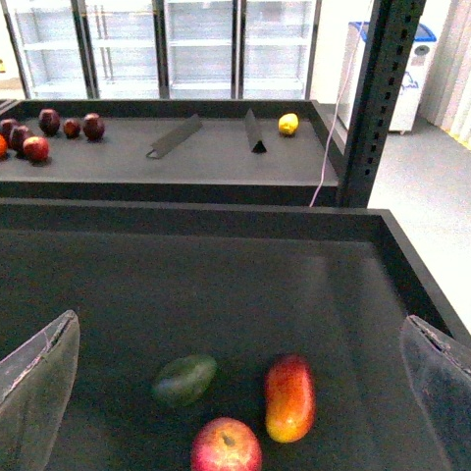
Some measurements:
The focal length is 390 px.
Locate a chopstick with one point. not visible
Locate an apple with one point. 226,446
